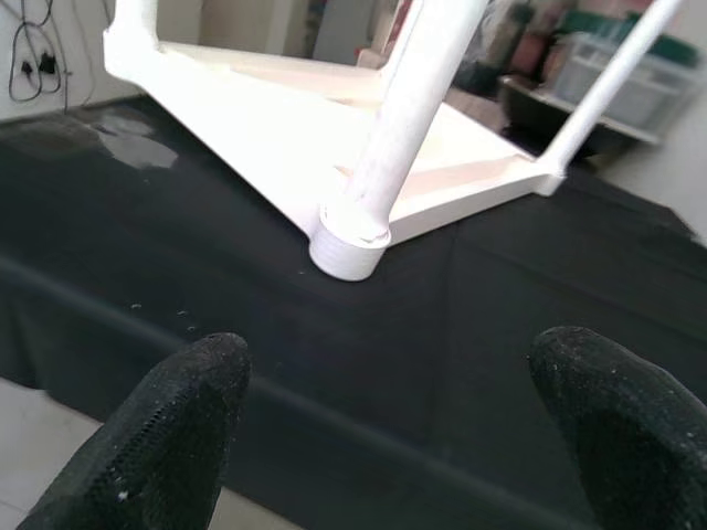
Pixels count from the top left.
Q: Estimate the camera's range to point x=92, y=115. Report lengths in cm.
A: Approx. 37.8 cm.
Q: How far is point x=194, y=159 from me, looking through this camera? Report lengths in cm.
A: Approx. 37.3 cm.
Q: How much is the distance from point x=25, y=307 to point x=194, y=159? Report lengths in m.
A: Approx. 0.192 m.
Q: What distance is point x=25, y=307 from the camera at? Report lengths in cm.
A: Approx. 21.7 cm.
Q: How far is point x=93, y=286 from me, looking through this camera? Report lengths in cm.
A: Approx. 22.8 cm.
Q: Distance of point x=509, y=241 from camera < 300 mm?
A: No.
